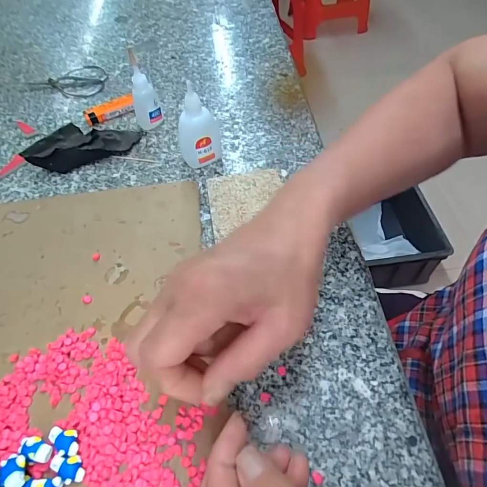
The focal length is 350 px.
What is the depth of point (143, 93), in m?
0.405
